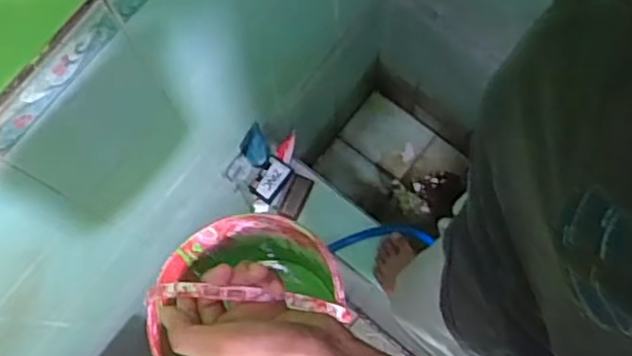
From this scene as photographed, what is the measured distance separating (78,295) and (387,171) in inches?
49.10

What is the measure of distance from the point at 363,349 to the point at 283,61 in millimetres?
969

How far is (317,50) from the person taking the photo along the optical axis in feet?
4.794

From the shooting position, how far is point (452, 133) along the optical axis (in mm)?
2179

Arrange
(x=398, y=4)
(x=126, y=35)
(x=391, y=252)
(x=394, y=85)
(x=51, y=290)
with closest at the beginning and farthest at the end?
(x=126, y=35) < (x=51, y=290) < (x=391, y=252) < (x=398, y=4) < (x=394, y=85)

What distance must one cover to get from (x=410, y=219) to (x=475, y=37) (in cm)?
81.5

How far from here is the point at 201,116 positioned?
3.967 feet

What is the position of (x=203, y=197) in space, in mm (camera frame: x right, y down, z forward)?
(-247, 44, 1488)

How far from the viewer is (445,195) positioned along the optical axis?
7.355 feet

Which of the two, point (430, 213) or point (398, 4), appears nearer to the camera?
point (398, 4)

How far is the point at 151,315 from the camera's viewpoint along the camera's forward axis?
637 millimetres

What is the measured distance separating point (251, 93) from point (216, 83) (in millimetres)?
150

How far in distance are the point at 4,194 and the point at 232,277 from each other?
42.0 cm

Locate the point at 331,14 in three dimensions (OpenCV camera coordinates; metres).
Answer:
(0.031, -0.337, 1.391)

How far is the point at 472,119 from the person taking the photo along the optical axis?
2.004 metres

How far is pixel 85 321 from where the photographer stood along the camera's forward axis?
1.383m

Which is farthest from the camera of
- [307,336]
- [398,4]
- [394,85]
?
[394,85]

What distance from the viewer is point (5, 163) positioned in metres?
0.776

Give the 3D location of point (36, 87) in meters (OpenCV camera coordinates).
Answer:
(-0.305, -0.099, 0.740)

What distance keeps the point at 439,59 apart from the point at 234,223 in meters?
1.245

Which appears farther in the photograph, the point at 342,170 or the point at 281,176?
the point at 342,170

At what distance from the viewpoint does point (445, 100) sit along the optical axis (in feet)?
6.576

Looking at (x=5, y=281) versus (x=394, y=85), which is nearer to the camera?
(x=5, y=281)
